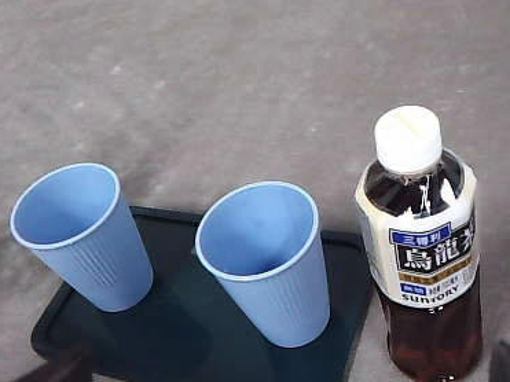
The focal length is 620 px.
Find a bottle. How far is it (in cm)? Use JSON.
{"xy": [414, 195], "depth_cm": 30.0}
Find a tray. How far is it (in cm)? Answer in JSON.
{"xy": [186, 341], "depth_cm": 48.2}
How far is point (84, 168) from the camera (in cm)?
48.2
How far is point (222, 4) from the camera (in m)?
0.803
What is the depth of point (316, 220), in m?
0.393
